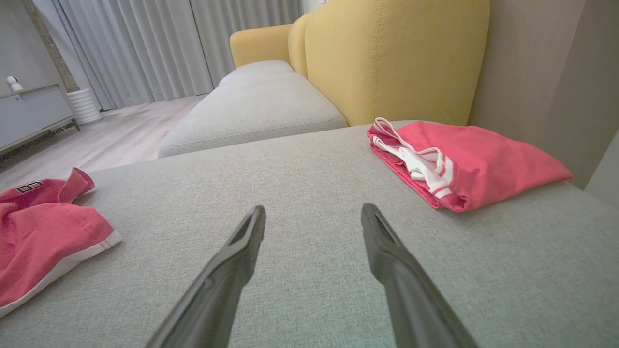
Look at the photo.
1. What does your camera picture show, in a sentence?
It shows my gripper over a grey and yellow sofa with red and white clothing lying on either side of the seat.
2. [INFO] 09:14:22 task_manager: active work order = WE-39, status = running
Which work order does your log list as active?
The active work order is WE-39.
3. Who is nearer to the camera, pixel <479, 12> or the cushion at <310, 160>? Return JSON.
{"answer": "cushion at <310, 160>"}
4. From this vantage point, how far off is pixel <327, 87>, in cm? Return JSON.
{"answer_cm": 98.3}
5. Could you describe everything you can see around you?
A grey sofa seat fills most of the view, with a yellow backrest behind it and two dark gripper fingers reaching in from the bottom. A folded red garment with white trim and a white drawstring lies on the right, and another piece of red and white clothing is on the left. Grey curtains, a pale floor and a light-coloured cabinet are visible in the background.
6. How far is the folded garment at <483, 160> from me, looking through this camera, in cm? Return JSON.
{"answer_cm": 25.2}
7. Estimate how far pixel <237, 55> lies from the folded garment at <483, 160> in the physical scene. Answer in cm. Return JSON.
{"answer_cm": 298.3}
